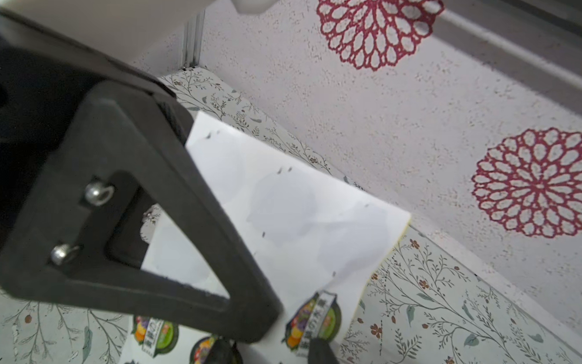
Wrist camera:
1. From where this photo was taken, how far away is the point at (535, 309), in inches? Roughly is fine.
About 21 in from the camera.
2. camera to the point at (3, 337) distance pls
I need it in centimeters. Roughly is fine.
26 cm, roughly.
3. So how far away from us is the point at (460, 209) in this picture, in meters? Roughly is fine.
Its depth is about 0.56 m.
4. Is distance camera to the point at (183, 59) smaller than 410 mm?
No.
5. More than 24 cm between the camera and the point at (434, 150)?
Yes.
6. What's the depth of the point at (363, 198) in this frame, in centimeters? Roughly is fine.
Around 9 cm.
